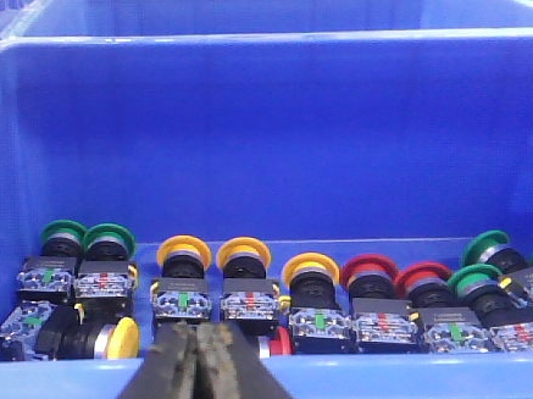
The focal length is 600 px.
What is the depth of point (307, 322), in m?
0.352
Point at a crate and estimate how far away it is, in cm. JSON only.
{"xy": [344, 147], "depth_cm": 43.1}
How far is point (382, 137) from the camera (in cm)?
42.8
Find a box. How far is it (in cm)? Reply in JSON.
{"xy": [160, 4], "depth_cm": 67.0}
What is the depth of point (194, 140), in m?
0.425
